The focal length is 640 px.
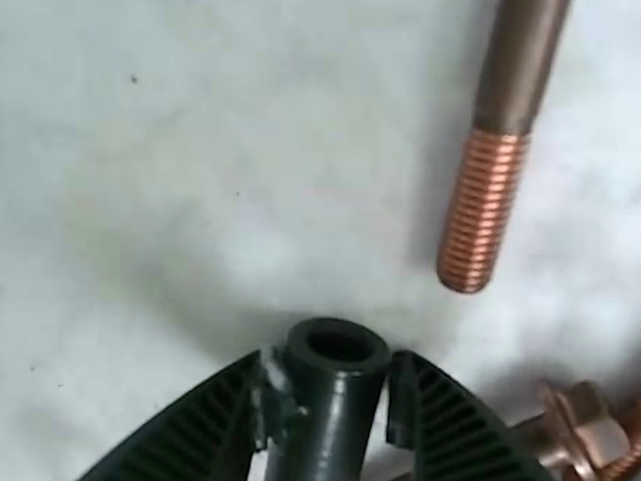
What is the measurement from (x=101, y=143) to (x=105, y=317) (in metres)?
0.03

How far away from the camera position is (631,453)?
0.365 ft

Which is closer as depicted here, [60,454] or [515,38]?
[515,38]

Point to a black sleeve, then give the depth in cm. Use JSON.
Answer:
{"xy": [323, 426], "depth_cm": 11.0}

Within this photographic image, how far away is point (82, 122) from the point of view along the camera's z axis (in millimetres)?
103

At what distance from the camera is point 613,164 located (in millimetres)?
100

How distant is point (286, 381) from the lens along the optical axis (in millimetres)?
110

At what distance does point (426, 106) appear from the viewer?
0.10m

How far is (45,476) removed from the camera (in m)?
0.13

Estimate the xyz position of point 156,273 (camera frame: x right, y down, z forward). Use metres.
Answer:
(-0.028, 0.006, 0.110)

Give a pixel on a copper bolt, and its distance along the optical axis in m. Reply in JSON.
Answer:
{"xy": [514, 95], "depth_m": 0.093}

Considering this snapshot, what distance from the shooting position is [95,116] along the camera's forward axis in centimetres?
10.2

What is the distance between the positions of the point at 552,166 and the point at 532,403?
44 millimetres

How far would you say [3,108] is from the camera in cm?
10.3

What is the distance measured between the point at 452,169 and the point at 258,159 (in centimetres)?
3.1

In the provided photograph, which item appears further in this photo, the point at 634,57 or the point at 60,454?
the point at 60,454

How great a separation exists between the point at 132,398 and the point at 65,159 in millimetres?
46

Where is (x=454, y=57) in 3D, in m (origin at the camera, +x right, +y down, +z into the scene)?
(0.020, -0.027, 0.097)
